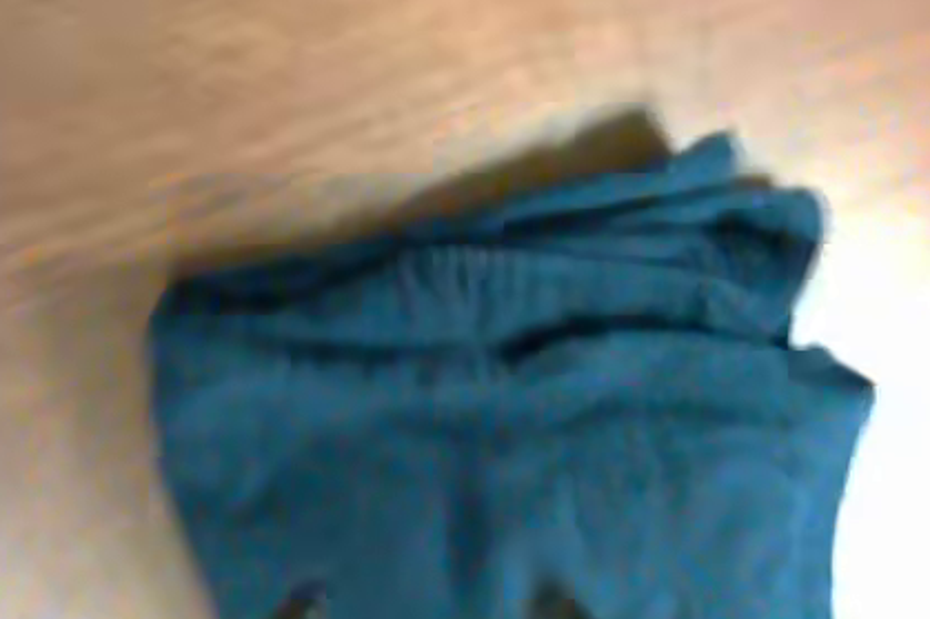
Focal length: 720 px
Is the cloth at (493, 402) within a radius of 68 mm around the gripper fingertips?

No.

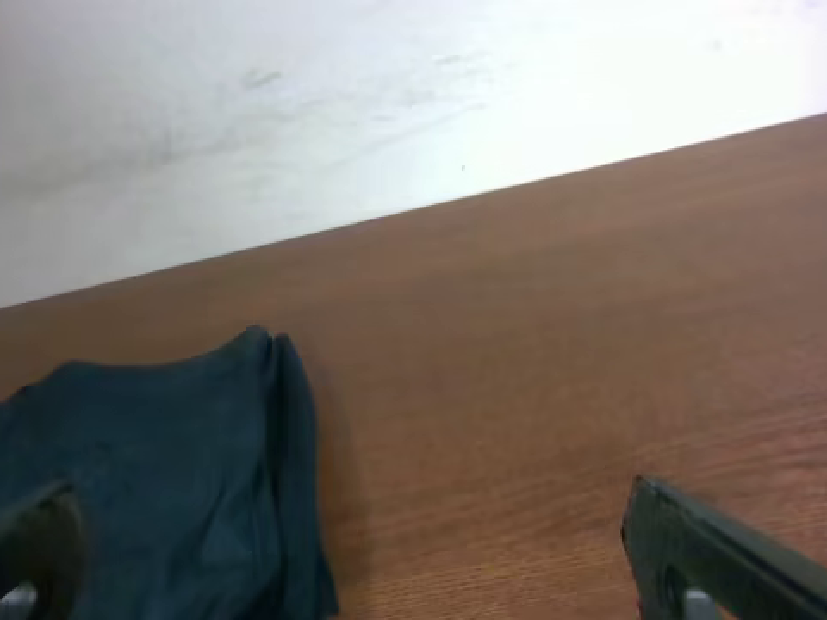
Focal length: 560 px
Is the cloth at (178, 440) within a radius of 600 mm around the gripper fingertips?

Yes.

